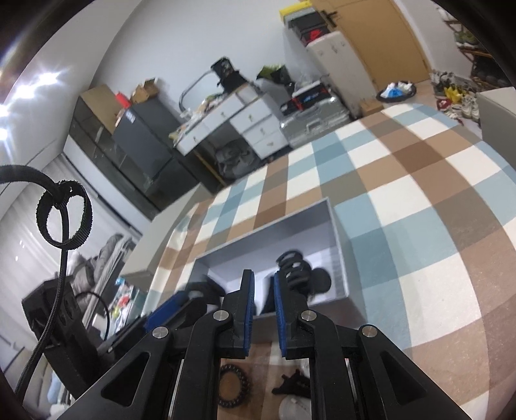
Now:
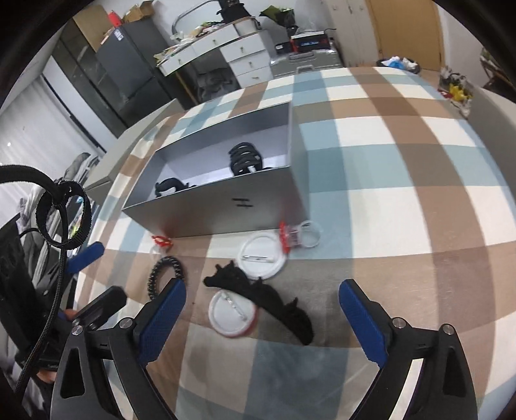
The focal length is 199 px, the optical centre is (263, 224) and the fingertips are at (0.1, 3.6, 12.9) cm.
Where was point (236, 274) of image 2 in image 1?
[303, 382]
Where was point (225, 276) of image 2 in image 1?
[292, 385]
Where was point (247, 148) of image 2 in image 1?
[295, 258]
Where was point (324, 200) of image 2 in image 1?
[377, 294]
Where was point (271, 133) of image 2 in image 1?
[312, 232]
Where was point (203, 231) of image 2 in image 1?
[263, 340]
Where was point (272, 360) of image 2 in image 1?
out of view
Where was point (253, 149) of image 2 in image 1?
[301, 258]
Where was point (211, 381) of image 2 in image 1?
out of view
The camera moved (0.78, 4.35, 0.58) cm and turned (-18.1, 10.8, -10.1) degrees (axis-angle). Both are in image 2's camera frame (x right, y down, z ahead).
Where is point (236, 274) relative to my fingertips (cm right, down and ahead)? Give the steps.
Same point in image 1: (303, 382)
Lens distortion: too large to triangulate
Estimated depth ≈ 14.2 cm
Right of the camera = (x - centre x) × depth / focal length = (236 - 263) × 14.2 / 199 = -1.9 cm
Down from the camera = (y - centre y) × depth / focal length = (274 - 224) × 14.2 / 199 = 3.6 cm
Offset = (right, down, depth) - fingertips = (-1.9, 3.6, 14.2) - (0.1, 3.6, 12.9) = (-2.0, 0.0, 1.3) cm
Between the fingers? maybe
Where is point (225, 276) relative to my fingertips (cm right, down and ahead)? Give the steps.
Same point in image 1: (292, 385)
Lens distortion: too large to triangulate
Estimated depth ≈ 14.3 cm
Right of the camera = (x - centre x) × depth / focal length = (225 - 263) × 14.3 / 199 = -2.7 cm
Down from the camera = (y - centre y) × depth / focal length = (276 - 224) × 14.3 / 199 = 3.7 cm
Offset = (right, down, depth) - fingertips = (-2.7, 3.7, 14.3) - (0.1, 3.6, 12.9) = (-2.8, 0.1, 1.4) cm
Between the fingers? maybe
